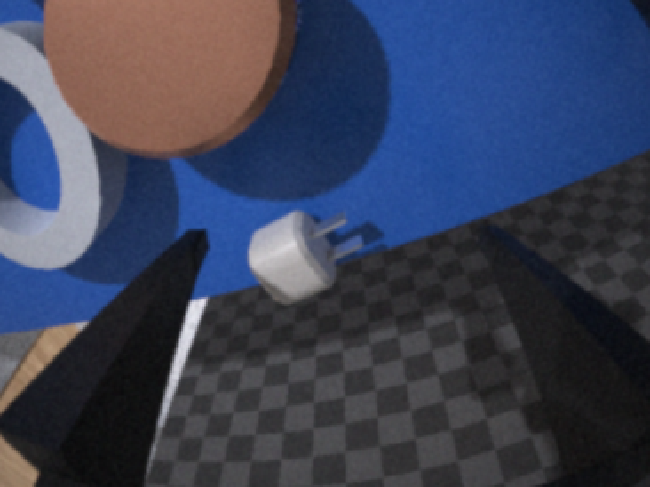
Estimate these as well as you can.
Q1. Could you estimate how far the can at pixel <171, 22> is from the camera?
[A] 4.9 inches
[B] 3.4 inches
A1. B

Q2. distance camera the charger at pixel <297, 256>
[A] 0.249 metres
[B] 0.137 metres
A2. B

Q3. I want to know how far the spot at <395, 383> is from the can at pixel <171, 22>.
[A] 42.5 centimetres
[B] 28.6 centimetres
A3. A

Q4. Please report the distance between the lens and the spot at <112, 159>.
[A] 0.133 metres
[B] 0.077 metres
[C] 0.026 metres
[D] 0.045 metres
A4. A

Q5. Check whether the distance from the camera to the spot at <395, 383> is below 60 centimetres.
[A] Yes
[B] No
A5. A

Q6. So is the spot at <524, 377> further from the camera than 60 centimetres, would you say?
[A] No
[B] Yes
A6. A

